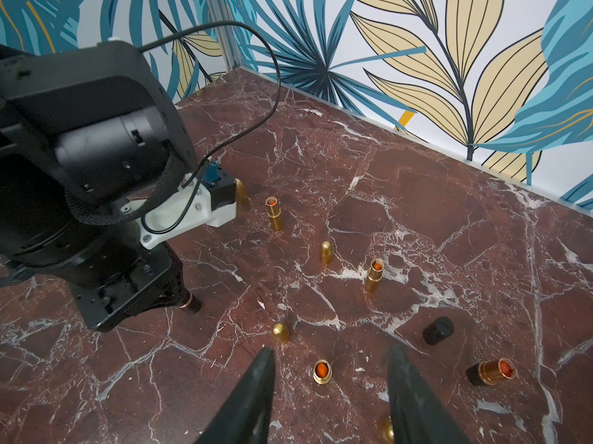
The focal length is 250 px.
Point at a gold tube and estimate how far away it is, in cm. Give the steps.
Pixel: (271, 202)
Endpoints: (269, 197), (279, 230)
Size in the image = sqrt((279 - 269)**2 + (230 - 197)**2) = 34 px
Physical size ~ 5.4 cm
Depth = focal length * physical size / size in the image = 250 * 5.4 / 34 = 39.7 cm
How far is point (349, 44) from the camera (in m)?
0.51
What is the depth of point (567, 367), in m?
0.30
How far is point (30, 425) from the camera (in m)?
0.27
